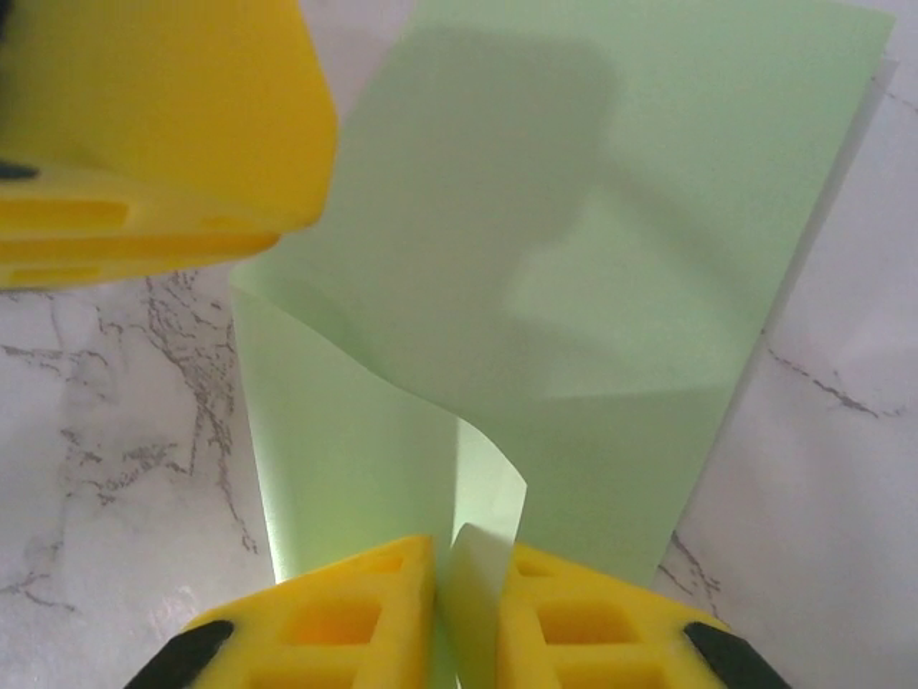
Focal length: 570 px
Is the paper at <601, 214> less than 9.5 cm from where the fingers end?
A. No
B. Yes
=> B.
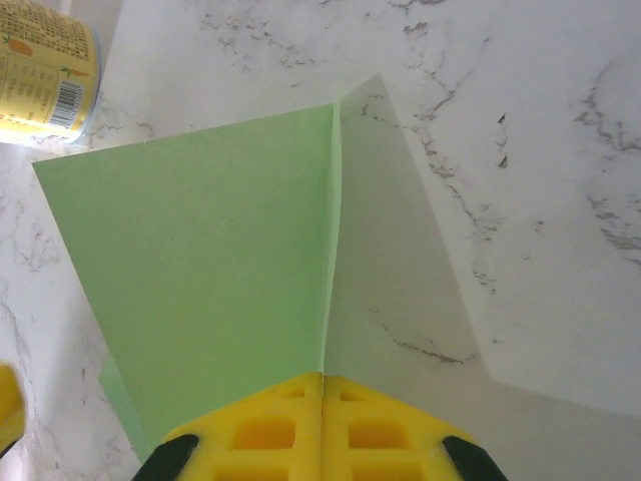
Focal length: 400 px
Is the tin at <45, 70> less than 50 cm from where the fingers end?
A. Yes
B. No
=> A.
